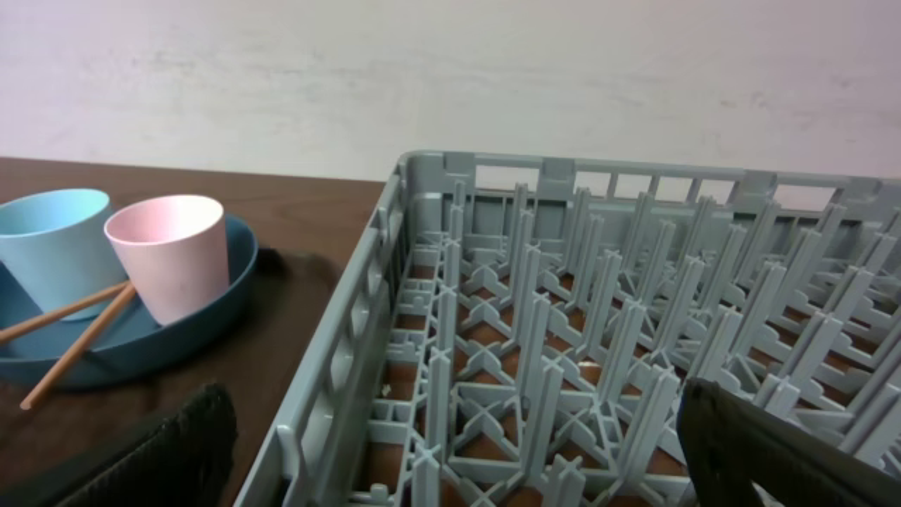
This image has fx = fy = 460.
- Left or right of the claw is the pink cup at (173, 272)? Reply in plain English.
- My answer: left.
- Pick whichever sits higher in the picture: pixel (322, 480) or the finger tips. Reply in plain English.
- The finger tips are higher in the picture.
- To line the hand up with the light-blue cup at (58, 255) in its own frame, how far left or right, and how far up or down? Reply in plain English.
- Move the gripper 26.9cm to the left and 6.1cm down.
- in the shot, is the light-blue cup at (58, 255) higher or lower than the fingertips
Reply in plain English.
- In the shot, the light-blue cup at (58, 255) appears higher than the fingertips.
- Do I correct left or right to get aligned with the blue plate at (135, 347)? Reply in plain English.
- It's left for the blue plate at (135, 347).
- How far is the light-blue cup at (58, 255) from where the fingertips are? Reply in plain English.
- My estimate: 34.6cm.
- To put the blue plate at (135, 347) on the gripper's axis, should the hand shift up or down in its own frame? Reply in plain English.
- For pointing at the blue plate at (135, 347), the required vertical shift in the gripper frame is down.
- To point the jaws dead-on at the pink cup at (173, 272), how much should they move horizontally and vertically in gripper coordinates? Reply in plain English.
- The alignment correction needed for the pink cup at (173, 272) in the gripper frame is 18.8cm to the left and 7.1cm down.
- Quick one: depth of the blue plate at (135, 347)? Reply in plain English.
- Its depth is about 27.9cm.
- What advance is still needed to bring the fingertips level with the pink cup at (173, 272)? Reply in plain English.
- Something like 20.3cm.
